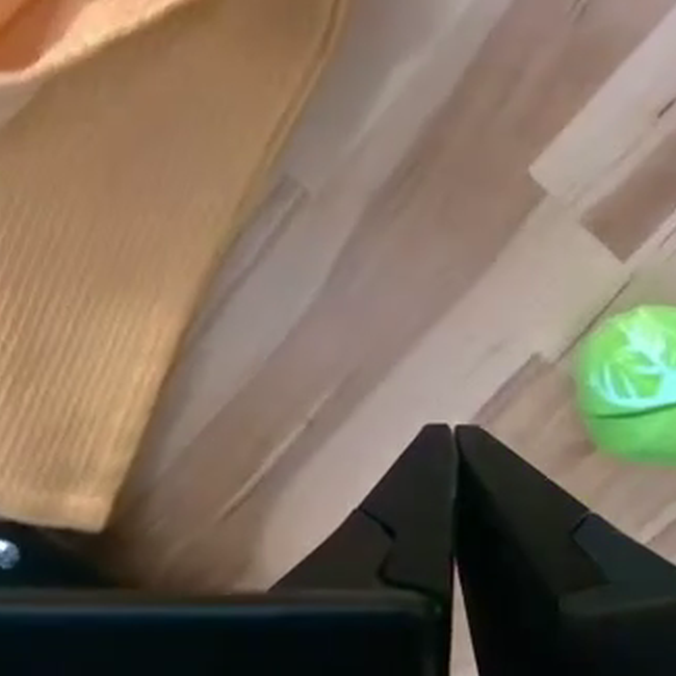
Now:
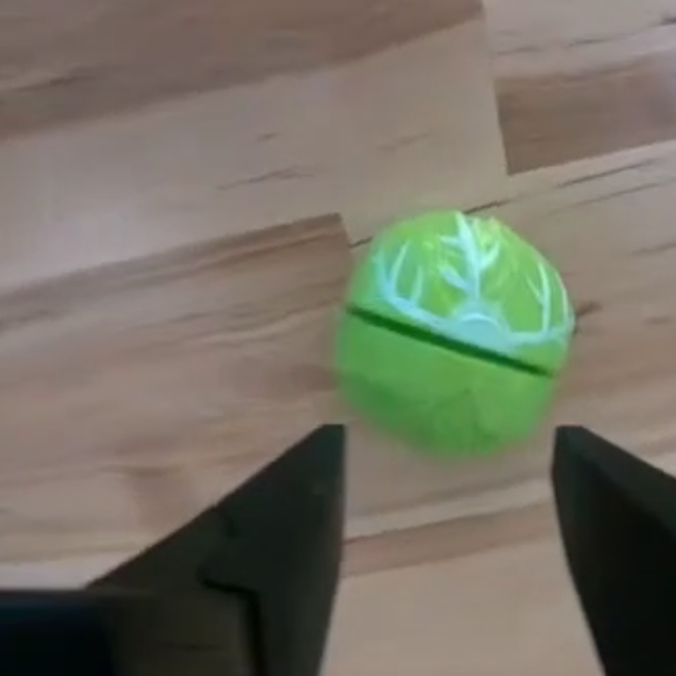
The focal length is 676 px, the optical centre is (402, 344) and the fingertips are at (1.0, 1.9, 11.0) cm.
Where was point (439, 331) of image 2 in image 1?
[660, 404]
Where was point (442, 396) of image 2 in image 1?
out of view
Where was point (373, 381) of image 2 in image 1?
[638, 449]
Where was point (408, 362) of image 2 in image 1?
[652, 429]
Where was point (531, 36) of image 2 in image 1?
[586, 179]
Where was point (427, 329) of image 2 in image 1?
[652, 407]
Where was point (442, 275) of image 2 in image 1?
[639, 373]
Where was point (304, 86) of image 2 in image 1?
[474, 298]
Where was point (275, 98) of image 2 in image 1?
[460, 316]
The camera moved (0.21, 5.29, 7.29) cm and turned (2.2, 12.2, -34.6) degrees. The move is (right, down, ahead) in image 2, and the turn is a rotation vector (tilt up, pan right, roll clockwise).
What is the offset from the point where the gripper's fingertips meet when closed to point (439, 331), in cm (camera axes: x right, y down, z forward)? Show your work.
Match in image 1: (660, 404)
Lens distortion: small
Without the rotation = (660, 404) rotated by (-2.2, -12.2, 34.6) degrees = (432, 515)
Parallax in y = 515 - 331 = 184 px
Pixels from centre = 515 - 344 = 171 px
Depth = (focal length * move down - pixels from centre * move ahead) / parallax = (676 * 5.29 - 171 * 7.29) / 184 = (3576.04 - 1246.59) / 184 = 2329.45 / 184 = 12.7 cm
Right of the camera = (x - centre x) * depth / focal length = (439 - 402) * 12.7 / 676 = 0.7 cm
Down from the camera = (y - centre y) * depth / focal length = (331 - 344) * 12.7 / 676 = -0.2 cm
Offset = (right, down, depth) - fingertips = (0.7, -0.2, 12.7) - (1.0, 1.9, 11.0) = (-0.3, -2.1, 1.7) cm
Between the fingers? no
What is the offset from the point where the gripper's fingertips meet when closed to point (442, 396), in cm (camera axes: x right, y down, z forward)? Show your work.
Match in image 1: out of view, so can't triangulate
Depth: about 13.1 cm
Right of the camera = (x - centre x) * depth / focal length = (442 - 402) * 13.1 / 676 = 0.8 cm
Down from the camera = (y - centre y) * depth / focal length = (396 - 344) * 13.1 / 676 = 1.0 cm
Offset = (right, down, depth) - fingertips = (0.8, 1.0, 13.1) - (1.0, 1.9, 11.0) = (-0.2, -0.9, 2.1) cm
Between the fingers? no
